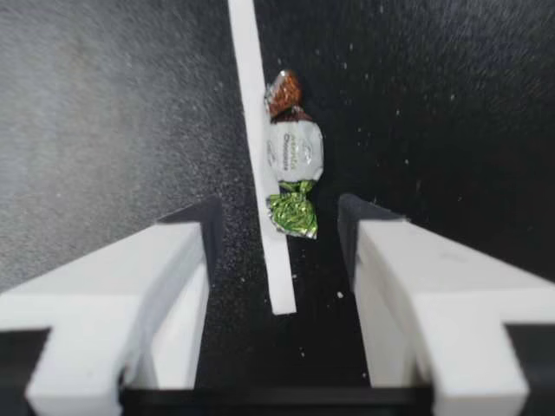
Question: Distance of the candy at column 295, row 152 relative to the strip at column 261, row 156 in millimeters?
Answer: 16 mm.

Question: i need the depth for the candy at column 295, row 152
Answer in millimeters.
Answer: 201 mm.

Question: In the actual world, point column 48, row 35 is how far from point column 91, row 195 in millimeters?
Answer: 66 mm.

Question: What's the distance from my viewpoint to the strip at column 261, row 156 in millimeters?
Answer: 211 mm.

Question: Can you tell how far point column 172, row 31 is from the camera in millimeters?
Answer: 213 mm.

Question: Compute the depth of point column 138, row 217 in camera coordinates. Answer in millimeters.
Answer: 215 mm.

